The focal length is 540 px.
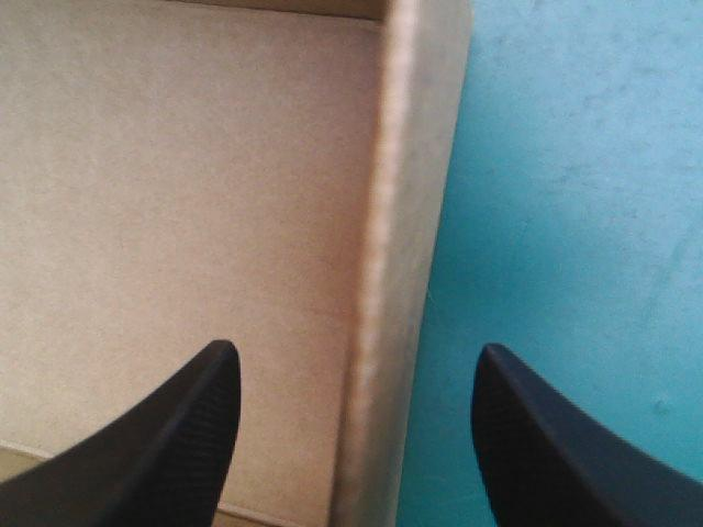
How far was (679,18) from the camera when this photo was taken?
14.3 centimetres

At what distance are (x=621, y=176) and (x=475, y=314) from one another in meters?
0.058

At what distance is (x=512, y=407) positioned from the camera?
96mm

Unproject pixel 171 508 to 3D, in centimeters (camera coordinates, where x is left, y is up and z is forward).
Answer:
(2.7, -4.0, 8.2)

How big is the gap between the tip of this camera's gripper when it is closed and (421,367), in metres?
0.062

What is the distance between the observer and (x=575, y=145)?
155mm

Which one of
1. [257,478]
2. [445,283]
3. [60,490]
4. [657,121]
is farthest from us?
[257,478]

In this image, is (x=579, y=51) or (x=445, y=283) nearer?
(x=579, y=51)

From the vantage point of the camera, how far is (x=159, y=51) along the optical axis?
0.585 feet

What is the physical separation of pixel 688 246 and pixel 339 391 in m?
0.115

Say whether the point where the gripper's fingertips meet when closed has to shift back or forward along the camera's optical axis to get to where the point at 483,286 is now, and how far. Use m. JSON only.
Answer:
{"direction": "forward", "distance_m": 0.046}

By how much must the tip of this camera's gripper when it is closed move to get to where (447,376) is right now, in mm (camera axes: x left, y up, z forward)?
(-30, -13, 55)

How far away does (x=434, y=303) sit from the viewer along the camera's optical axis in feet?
0.570

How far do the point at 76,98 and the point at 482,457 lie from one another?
171mm

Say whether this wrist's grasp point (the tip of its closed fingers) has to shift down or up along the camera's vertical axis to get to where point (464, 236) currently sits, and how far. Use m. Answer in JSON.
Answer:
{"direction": "up", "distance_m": 0.033}

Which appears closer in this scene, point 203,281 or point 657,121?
point 657,121

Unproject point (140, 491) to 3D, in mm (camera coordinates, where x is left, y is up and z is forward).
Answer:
(26, -32, 68)

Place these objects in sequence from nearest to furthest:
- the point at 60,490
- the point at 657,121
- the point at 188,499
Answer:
1. the point at 60,490
2. the point at 188,499
3. the point at 657,121

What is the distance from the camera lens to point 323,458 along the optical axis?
0.194m

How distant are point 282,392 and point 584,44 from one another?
0.145 metres

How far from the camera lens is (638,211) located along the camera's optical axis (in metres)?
0.154

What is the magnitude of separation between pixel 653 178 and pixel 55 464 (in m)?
0.153

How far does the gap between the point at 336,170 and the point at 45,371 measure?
0.141 m

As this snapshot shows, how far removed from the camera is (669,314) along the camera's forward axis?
6.21 inches

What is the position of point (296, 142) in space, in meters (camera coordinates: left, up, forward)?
(0.017, 0.031, 0.174)

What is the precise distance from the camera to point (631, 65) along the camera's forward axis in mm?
147

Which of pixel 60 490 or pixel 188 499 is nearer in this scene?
pixel 60 490
